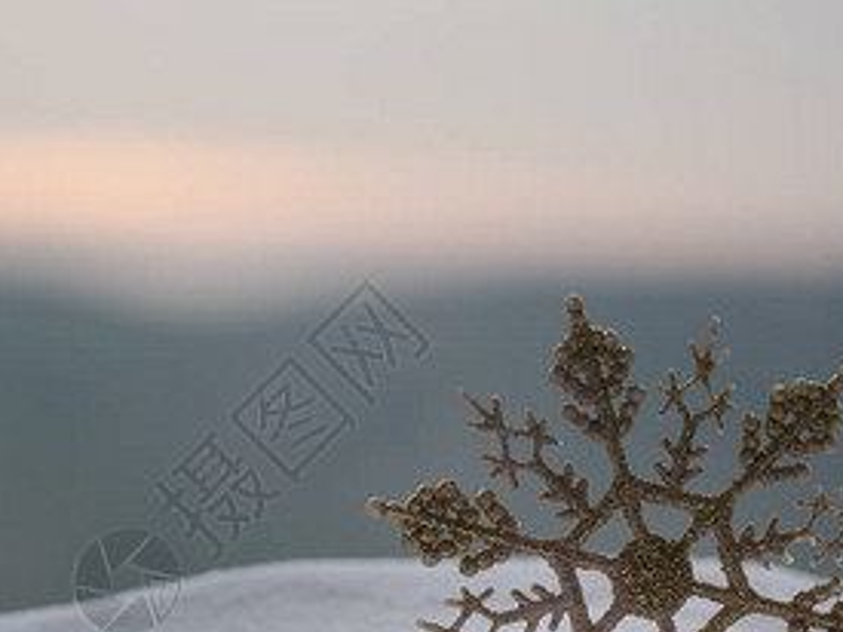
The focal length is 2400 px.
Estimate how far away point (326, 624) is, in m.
0.543
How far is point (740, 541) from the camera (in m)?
0.413
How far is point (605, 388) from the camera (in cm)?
41.5
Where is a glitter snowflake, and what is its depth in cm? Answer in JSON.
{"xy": [651, 556], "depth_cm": 41.6}
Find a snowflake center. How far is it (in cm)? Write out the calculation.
Location: (654, 575)
Opposite edges: (636, 612), (669, 541)
Apparent size = sqrt((669 - 636)^2 + (612 - 541)^2) = 78 px
Actual size: about 1.3 cm
Distance = focal length * actual size / apparent size = 2400 * 1.3 / 78 = 40.0 cm
